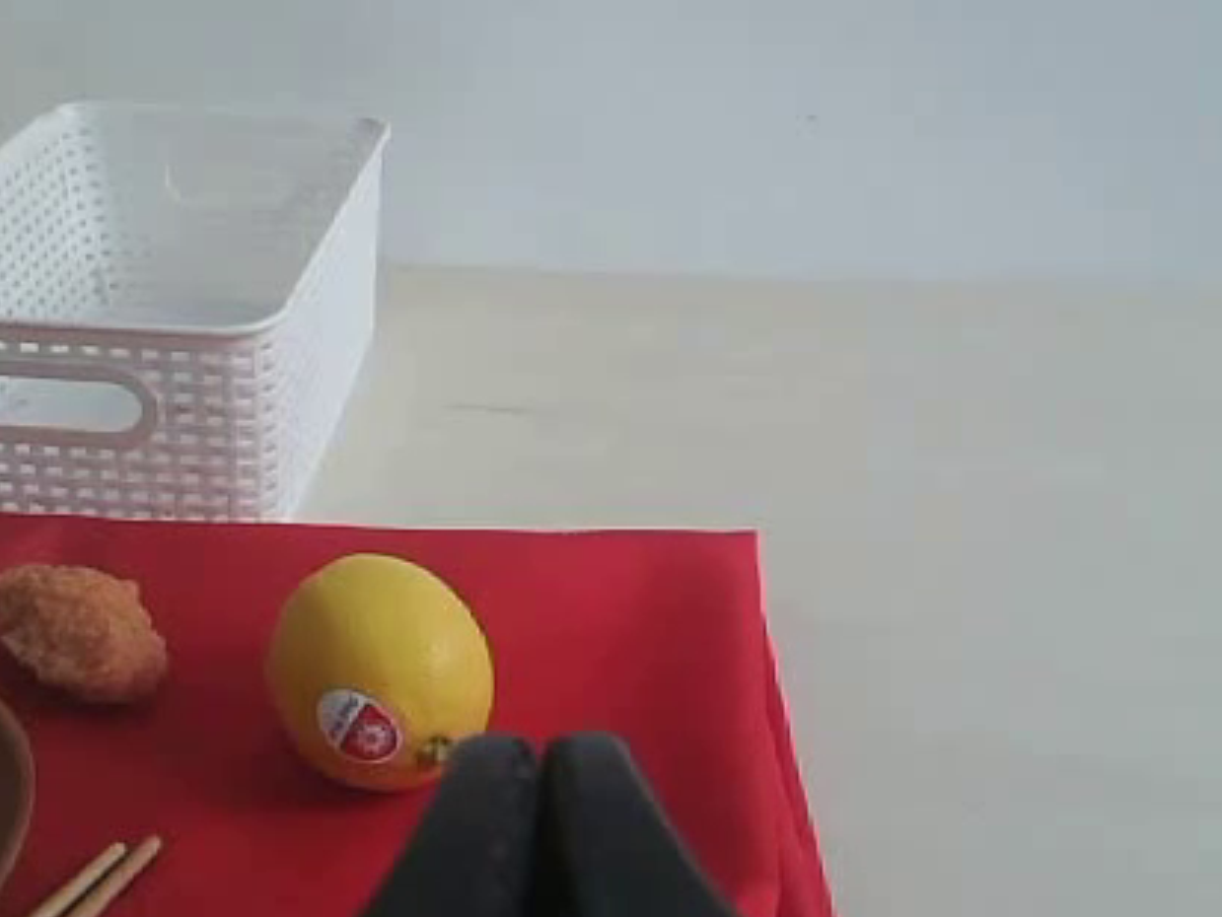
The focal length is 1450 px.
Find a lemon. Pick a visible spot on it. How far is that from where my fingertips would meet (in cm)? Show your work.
Where the fingertips would meet: pixel (548, 844), depth ≈ 12.0 cm
Lemon: pixel (377, 672), depth ≈ 36.3 cm
Ahead = object depth - fingertip depth = 36.3 - 12.0 = 24.3 cm
Right of the fingertips ≈ -3.9 cm
Down from the fingertips ≈ 2.6 cm
Distance = √(ahead² + right² + down²) = √(24.3² + (-3.9)² + 2.6²) = 24.7 cm
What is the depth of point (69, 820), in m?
0.376
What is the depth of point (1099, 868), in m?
0.376
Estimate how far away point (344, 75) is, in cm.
66.2
